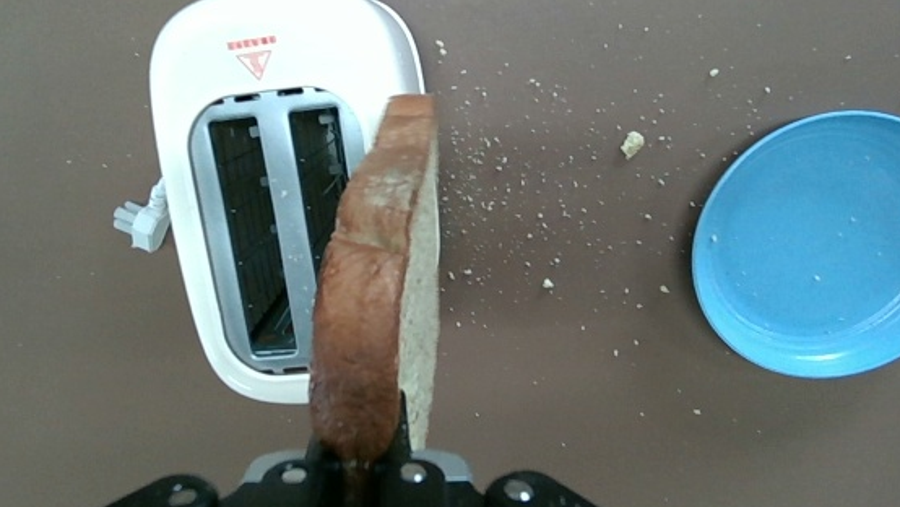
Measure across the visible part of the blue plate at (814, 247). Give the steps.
True size ~ 19.3 cm
Edges: (804, 119), (804, 377)
Size in pixels = 377 - 119 = 258 px
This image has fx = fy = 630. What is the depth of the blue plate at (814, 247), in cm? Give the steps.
Distance = focal length * true size / size in pixels = 630 * 19.3 / 258 = 47.1 cm
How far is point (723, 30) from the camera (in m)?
0.44
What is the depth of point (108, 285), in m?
0.51
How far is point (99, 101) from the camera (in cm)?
47.8
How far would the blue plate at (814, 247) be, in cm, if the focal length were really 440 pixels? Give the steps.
Distance = focal length * true size / size in pixels = 440 * 19.3 / 258 = 32.9 cm
